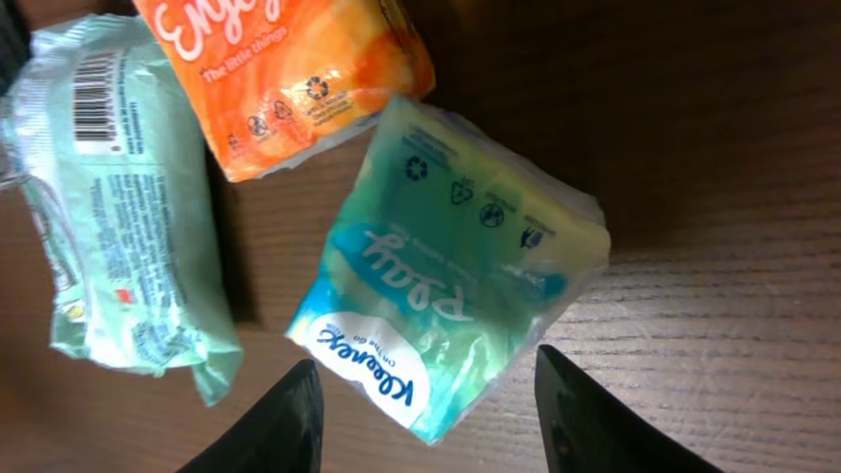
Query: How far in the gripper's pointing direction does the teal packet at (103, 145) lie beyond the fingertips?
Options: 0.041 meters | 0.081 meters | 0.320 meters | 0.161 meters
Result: 0.041 meters
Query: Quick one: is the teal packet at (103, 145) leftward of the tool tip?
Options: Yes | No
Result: Yes
